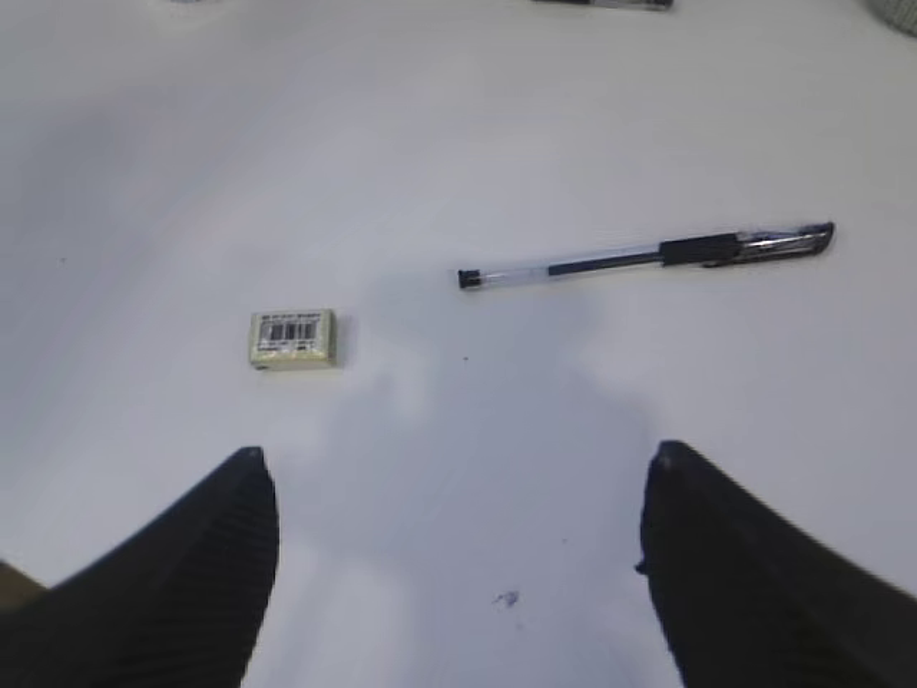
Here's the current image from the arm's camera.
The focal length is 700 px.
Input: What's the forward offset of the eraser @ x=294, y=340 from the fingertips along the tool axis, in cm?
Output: 14.9 centimetres
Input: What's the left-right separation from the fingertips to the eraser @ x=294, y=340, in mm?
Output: 60 millimetres to the left
